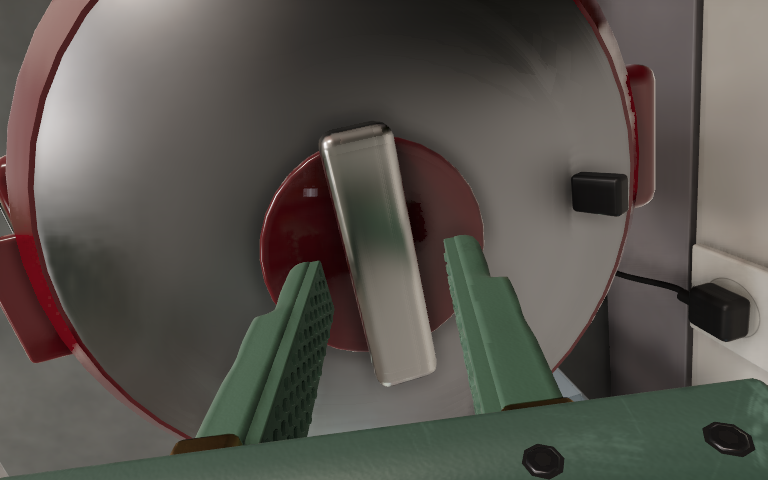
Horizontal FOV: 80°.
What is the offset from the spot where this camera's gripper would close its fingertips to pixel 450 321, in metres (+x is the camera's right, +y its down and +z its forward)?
(0.027, 0.023, 0.043)

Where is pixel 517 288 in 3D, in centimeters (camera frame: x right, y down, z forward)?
(5.8, 2.1, 19.8)

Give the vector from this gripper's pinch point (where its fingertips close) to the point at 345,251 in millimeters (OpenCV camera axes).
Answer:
(-14, -8, 2)

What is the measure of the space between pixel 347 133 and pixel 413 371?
8.9 centimetres

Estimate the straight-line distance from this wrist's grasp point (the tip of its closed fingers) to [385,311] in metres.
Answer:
0.015

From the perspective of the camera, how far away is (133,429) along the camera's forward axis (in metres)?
0.493

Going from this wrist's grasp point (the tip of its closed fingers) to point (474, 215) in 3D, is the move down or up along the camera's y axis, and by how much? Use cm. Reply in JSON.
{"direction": "up", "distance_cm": 2.1}

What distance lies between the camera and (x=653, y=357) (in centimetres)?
49.6

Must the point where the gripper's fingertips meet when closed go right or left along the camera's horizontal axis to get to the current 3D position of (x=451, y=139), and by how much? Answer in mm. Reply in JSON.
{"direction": "right", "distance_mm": 24}

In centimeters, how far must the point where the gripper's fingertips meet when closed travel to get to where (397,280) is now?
0.6

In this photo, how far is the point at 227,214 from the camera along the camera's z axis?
0.165 meters

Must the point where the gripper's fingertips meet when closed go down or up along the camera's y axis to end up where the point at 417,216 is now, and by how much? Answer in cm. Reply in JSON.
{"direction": "up", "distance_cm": 2.0}

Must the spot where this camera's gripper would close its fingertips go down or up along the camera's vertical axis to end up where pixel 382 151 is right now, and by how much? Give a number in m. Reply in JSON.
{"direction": "up", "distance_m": 0.039}

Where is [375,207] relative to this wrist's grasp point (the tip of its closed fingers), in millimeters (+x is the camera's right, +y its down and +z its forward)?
(-4, -22, -4)

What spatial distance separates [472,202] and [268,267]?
79 mm

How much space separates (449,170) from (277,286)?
7.6 centimetres

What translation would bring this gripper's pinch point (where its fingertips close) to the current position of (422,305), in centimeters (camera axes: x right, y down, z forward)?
(1.3, 1.2, 1.1)

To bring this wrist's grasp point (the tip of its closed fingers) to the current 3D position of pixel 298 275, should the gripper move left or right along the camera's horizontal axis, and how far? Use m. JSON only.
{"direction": "left", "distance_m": 0.027}

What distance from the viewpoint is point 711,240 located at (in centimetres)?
38.8

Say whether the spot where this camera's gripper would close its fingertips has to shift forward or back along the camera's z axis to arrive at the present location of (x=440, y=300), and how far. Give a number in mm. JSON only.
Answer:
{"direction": "forward", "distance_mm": 31}
